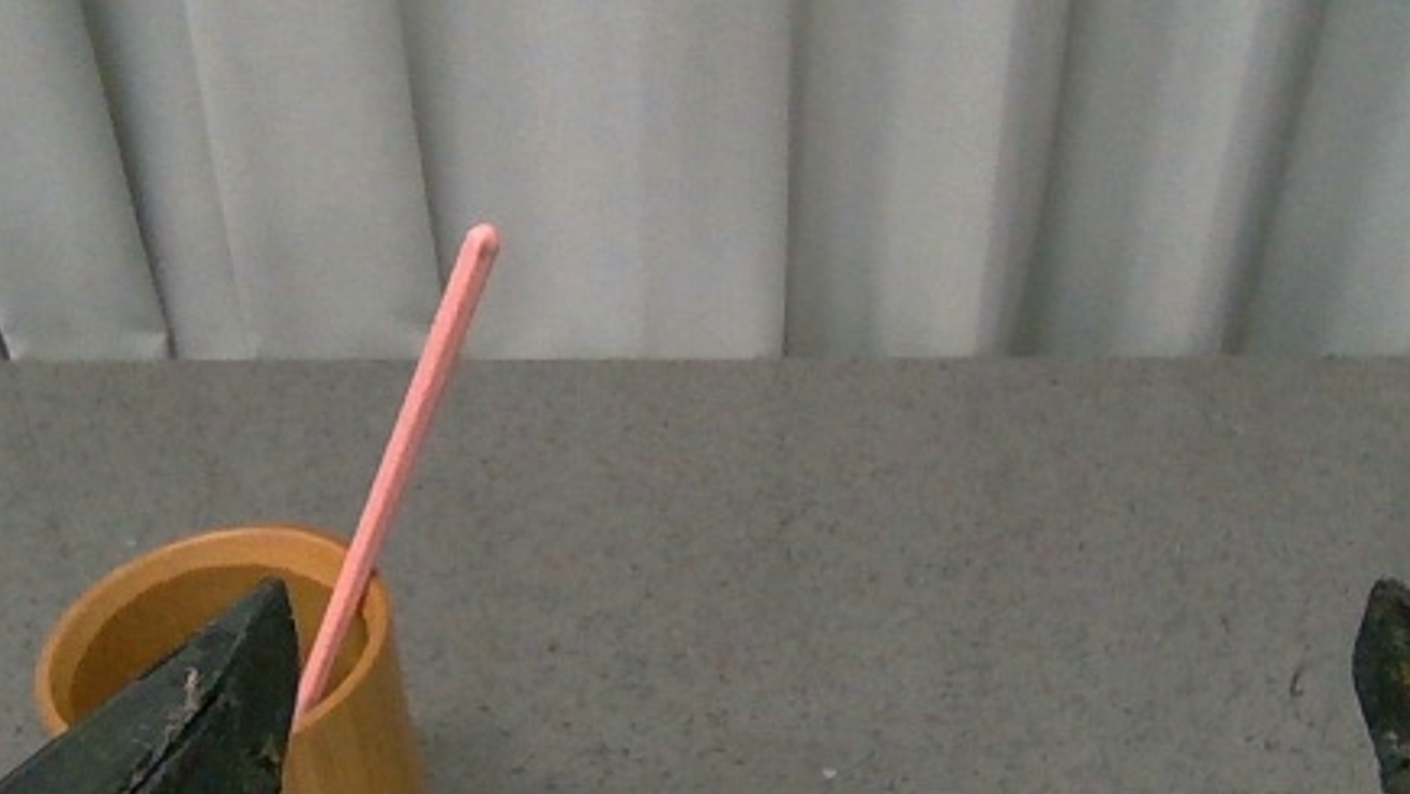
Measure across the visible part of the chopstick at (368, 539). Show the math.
True size ~ 12.2 cm
Edges: (298, 725), (489, 225)
Apparent size = sqrt((489 - 298)**2 + (725 - 225)**2) = 535 px
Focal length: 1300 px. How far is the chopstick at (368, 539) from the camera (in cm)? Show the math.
Depth = focal length * true size / apparent size = 1300 * 12.2 / 535 = 29.6 cm
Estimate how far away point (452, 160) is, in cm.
62.4
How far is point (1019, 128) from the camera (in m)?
0.610
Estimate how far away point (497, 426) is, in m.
0.602
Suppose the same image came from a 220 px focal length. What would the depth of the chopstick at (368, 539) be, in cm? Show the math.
Depth = focal length * true size / apparent size = 220 * 12.2 / 535 = 5.0 cm
